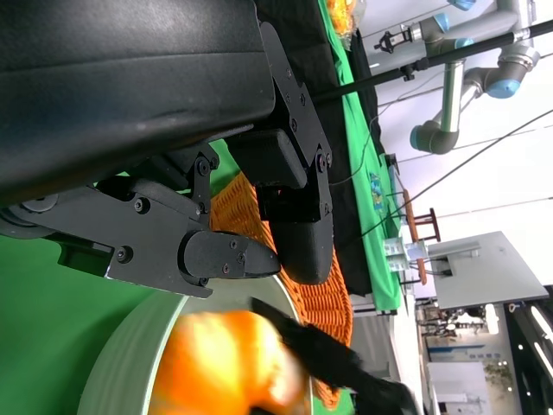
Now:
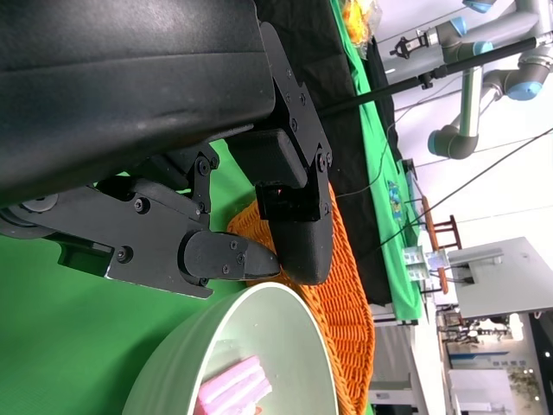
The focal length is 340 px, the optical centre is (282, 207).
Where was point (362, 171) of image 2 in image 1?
[344, 162]
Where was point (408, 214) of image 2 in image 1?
[389, 207]
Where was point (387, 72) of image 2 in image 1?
[371, 66]
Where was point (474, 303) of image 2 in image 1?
[452, 294]
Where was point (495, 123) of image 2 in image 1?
[475, 120]
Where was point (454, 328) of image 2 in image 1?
[433, 322]
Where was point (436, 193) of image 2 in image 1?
[416, 186]
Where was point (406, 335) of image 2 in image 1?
[386, 326]
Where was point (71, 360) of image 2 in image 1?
[31, 330]
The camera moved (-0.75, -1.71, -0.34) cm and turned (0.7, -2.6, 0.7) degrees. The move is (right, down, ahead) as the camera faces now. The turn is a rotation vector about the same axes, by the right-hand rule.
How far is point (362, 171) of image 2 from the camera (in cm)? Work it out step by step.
Match in image 1: (344, 162)
Lens distortion: small
With the camera's turn undone = (344, 162) rotated by (-0.7, 2.6, -0.7) degrees = (359, 165)
Parallax in y = 165 - 171 = -6 px, too small to triangulate
Estimated depth ~ 93.4 cm
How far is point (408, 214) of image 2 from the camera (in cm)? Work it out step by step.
Match in image 1: (389, 207)
Lens distortion: small
With the camera's turn undone = (389, 207) rotated by (-0.7, 2.6, -0.7) degrees = (406, 210)
Parallax in y = 210 - 214 = -4 px, too small to triangulate
Estimated depth ~ 127.9 cm
